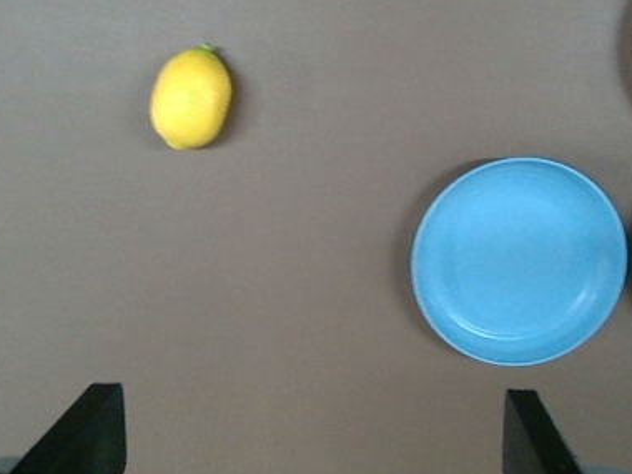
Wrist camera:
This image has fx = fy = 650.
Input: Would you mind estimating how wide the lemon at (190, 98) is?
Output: 6.4 cm.
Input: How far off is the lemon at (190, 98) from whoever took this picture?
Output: 53.0 cm.
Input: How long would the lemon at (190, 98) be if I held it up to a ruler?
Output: 9.3 cm.
